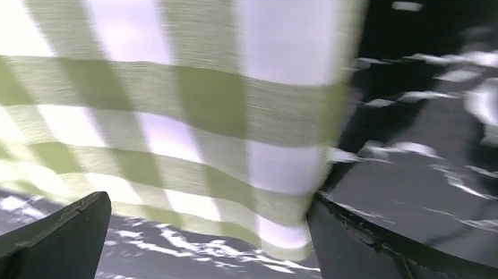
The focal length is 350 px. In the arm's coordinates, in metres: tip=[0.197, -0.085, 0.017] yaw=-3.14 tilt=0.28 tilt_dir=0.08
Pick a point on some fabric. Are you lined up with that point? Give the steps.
Fabric: pixel (160, 72)
Where the gripper would land: (212, 186)
Error right in the picture ≈ -0.019 m
Error up in the picture ≈ 0.057 m
Picture right, in the arm's axes = (cos(yaw), sin(yaw)) = (cos(-3.14), sin(-3.14)) = (-1.000, -0.002)
Picture up, in the arm's axes = (-sin(yaw), cos(yaw)) = (0.002, -1.000)
Move = error right × picture right + error up × picture up = -0.019 × (-1.000, -0.002) + 0.057 × (0.002, -1.000) = (0.019, -0.057) m
Target = tip + move = (0.197, -0.085) + (0.019, -0.057) = (0.216, -0.142) m
Distance to move = √(0.019² + (-0.057)²) = 0.060 m
Lined up (within 0.02 m)? 0.060 ≥ 0.02, so no
